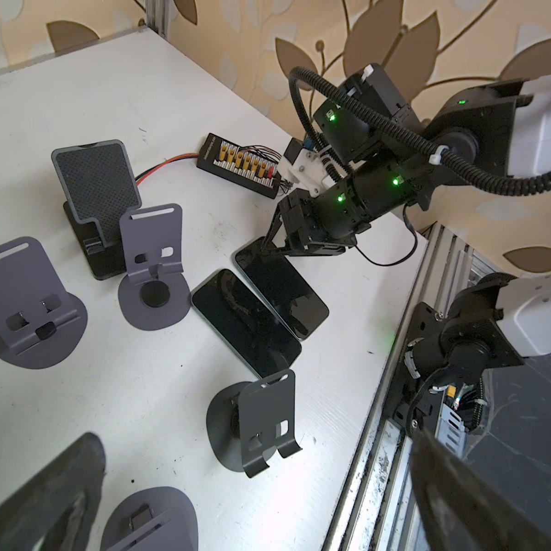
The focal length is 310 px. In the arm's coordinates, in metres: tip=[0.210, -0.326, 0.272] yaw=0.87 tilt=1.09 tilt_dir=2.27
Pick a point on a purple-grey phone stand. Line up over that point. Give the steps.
Purple-grey phone stand: at (37, 316)
Going straight down, the gripper lands at: (178, 480)
Error right in the picture ≈ -0.145 m
Error up in the picture ≈ 0.114 m
Picture right, in the arm's axes = (cos(yaw), sin(yaw)) = (cos(0.87), sin(0.87)) = (0.645, 0.764)
Picture up, in the arm's axes = (-sin(yaw), cos(yaw)) = (-0.764, 0.645)
Move = error right × picture right + error up × picture up = -0.145 × (0.645, 0.764) + 0.114 × (-0.764, 0.645) = (-0.181, -0.037) m
Goal = tip + move = (0.210, -0.326) + (-0.181, -0.037) = (0.029, -0.363) m
Length of the move = √((-0.181)² + (-0.037)²) = 0.185 m
Lined up before the move (within 0.02 m)? 0.185 ≥ 0.02, so no
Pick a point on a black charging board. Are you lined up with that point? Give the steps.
Black charging board: at (245, 177)
Going straight down, the gripper lands at: (178, 480)
Error right in the picture ≈ 0.051 m
Error up in the picture ≈ 0.388 m
Picture right, in the arm's axes = (cos(yaw), sin(yaw)) = (cos(0.87), sin(0.87)) = (0.645, 0.764)
Picture up, in the arm's axes = (-sin(yaw), cos(yaw)) = (-0.764, 0.645)
Move = error right × picture right + error up × picture up = 0.051 × (0.645, 0.764) + 0.388 × (-0.764, 0.645) = (-0.264, 0.289) m
Goal = tip + move = (0.210, -0.326) + (-0.264, 0.289) = (-0.054, -0.037) m
Length of the move = √((-0.264)² + 0.289²) = 0.391 m
Lined up (within 0.02 m)? 0.391 ≥ 0.02, so no
